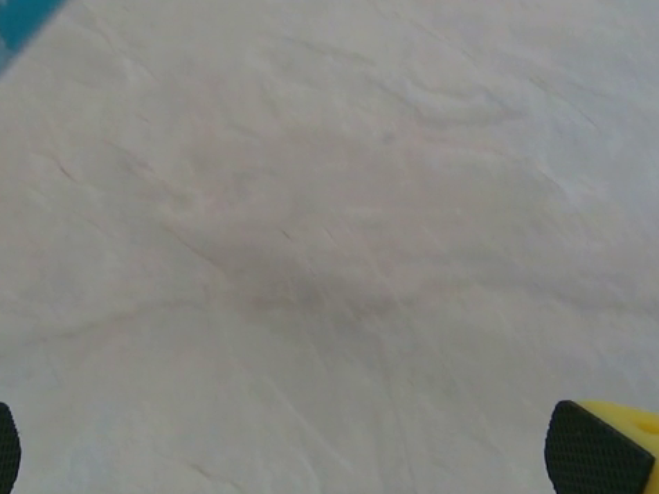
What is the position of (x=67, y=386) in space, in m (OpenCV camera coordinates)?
(-0.125, 0.067, 0.250)

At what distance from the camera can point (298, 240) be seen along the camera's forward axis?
0.292 meters

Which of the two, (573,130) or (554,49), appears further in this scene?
(554,49)

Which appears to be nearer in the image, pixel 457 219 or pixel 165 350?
pixel 165 350

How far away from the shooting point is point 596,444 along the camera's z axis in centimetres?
8.6

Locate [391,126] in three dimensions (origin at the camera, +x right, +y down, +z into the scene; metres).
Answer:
(0.037, -0.073, 0.330)

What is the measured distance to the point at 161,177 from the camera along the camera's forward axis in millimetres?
307

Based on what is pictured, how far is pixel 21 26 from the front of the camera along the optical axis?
407 mm

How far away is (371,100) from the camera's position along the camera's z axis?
13.33 inches

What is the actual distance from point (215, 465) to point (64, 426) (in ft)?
0.239

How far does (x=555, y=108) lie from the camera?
34.0cm

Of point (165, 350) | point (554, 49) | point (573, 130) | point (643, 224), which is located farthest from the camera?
point (554, 49)

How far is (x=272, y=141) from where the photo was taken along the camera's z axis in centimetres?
32.1

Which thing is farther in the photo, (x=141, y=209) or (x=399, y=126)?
(x=399, y=126)

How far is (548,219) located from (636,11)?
0.190 m

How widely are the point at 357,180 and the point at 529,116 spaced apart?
115 millimetres

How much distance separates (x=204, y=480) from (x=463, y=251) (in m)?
0.169

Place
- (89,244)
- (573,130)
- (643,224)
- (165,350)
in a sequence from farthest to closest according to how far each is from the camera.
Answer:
(573,130) > (643,224) > (89,244) > (165,350)

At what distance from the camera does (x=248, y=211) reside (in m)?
0.299

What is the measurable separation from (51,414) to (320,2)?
1.024 feet

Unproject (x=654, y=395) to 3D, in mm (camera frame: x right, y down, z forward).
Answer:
(147, 67, 263)

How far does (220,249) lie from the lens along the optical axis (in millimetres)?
287

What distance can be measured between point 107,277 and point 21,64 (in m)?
0.180
